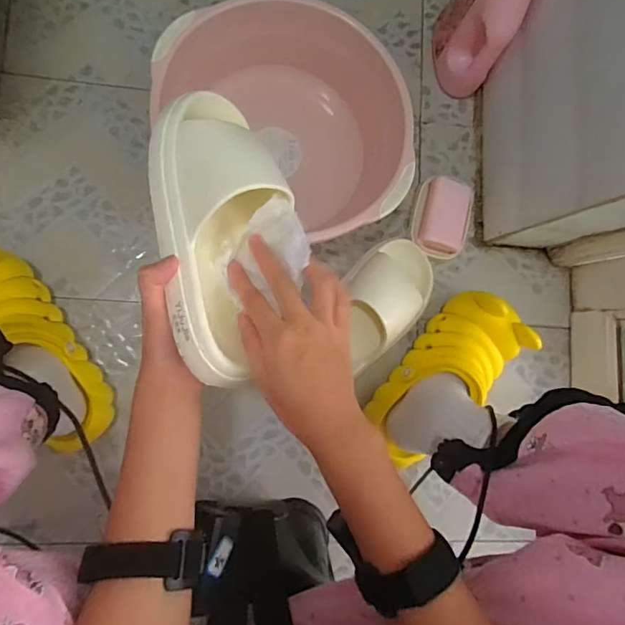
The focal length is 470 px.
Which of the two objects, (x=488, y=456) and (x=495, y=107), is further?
(x=495, y=107)

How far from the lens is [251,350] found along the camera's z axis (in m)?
0.374

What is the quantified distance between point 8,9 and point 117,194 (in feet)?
0.966

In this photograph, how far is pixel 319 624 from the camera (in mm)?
408

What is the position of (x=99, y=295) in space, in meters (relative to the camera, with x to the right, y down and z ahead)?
(-0.277, -0.023, 0.599)

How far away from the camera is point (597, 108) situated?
488mm

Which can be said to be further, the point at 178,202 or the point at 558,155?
the point at 558,155

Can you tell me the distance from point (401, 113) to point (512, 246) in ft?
0.948

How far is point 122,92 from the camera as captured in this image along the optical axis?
0.620 metres

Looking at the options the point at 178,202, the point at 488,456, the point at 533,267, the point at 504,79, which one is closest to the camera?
the point at 178,202

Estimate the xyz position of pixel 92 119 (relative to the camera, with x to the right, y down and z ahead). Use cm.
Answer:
(-30.1, -26.4, 61.0)

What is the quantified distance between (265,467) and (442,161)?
0.506 meters

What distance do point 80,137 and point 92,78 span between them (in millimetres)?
90

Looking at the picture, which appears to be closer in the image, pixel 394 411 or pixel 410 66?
pixel 394 411

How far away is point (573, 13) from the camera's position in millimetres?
521

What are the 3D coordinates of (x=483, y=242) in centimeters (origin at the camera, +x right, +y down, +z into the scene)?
(25.3, -10.6, 70.7)

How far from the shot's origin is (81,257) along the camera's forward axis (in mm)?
607

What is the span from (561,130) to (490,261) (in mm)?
209

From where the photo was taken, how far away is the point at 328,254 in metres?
0.675

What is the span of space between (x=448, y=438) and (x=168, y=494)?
1.023 ft

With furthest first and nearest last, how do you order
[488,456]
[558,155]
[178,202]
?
1. [558,155]
2. [488,456]
3. [178,202]

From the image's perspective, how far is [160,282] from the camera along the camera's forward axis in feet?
1.181

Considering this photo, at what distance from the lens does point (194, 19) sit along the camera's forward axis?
0.519m
